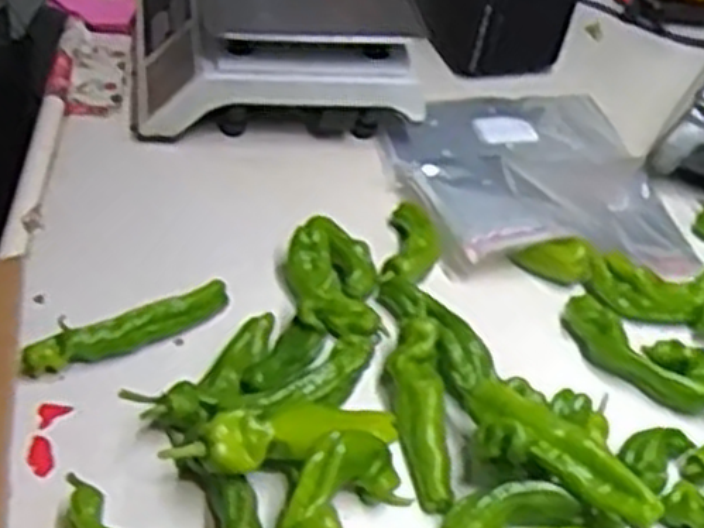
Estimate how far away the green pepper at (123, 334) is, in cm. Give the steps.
Opposite edges: (20, 363), (228, 300)
Actual size ≈ 19.1 cm
Size in pixels = sqrt((228 - 20)^2 + (363 - 300)^2) = 217 px
Focal length ≈ 1000 px
Distance = focal length * actual size / size in pixels = 1000 * 19.1 / 217 = 88.0 cm
